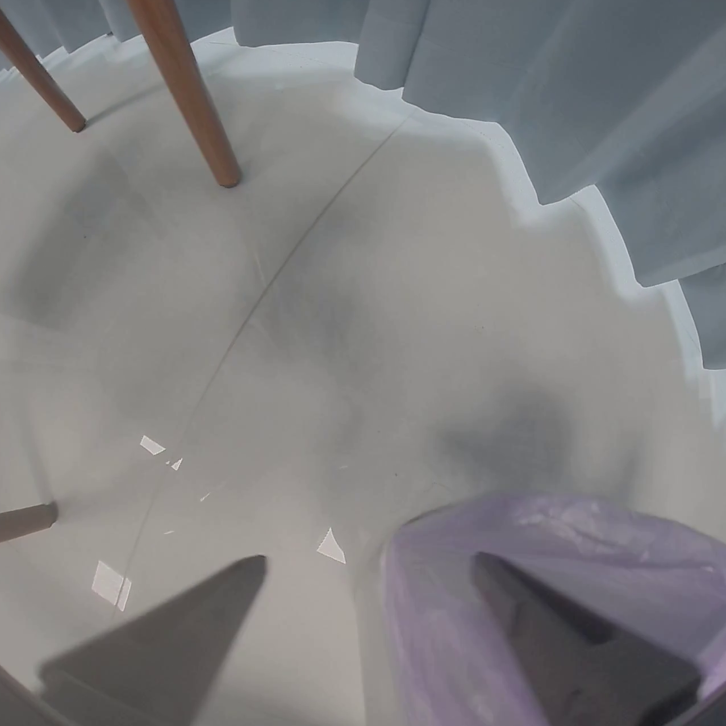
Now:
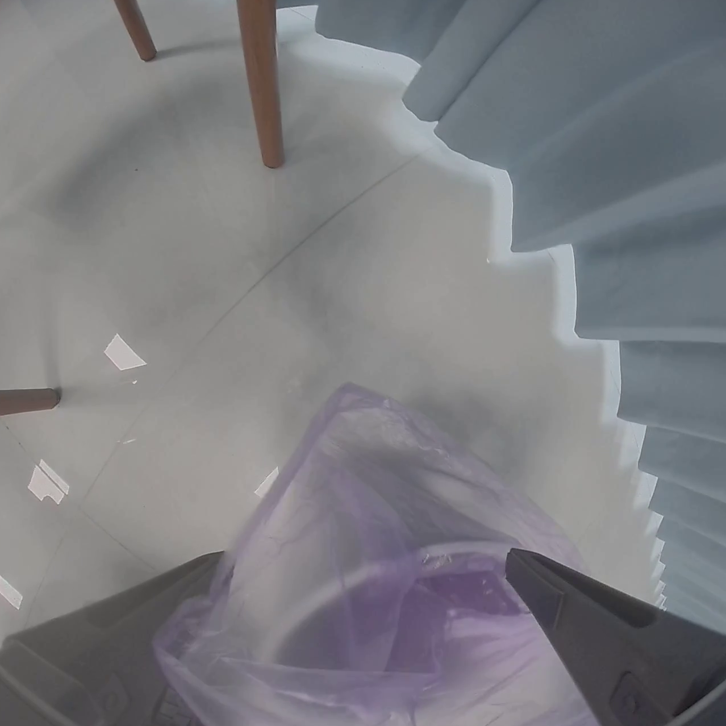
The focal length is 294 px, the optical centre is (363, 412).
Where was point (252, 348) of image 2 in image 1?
[260, 402]
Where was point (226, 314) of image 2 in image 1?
[219, 368]
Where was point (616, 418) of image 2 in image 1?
[702, 370]
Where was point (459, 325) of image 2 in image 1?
[509, 307]
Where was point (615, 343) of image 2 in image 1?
[675, 284]
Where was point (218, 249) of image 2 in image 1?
[193, 294]
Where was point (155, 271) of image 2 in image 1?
[128, 339]
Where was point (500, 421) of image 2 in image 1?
[588, 412]
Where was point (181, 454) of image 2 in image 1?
[206, 552]
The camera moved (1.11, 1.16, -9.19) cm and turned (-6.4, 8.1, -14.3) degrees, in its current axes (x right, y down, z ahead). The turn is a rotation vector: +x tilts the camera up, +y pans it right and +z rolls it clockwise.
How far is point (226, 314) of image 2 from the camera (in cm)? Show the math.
In image 1: (219, 368)
Lens distortion: too large to triangulate
Depth by eye ≈ 32.0 cm
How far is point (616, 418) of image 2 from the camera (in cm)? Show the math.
In image 1: (702, 370)
Lens distortion: too large to triangulate
Depth by eye ≈ 50.8 cm
